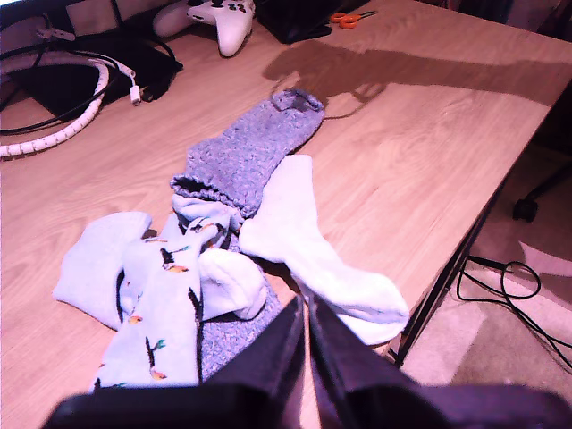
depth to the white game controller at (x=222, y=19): 591 mm
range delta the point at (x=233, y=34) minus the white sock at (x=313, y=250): 246 mm
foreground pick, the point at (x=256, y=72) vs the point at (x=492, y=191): The point at (x=492, y=191)
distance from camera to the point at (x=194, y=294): 261 mm
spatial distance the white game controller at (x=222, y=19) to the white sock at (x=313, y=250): 420 mm
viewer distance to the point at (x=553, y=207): 1402 mm
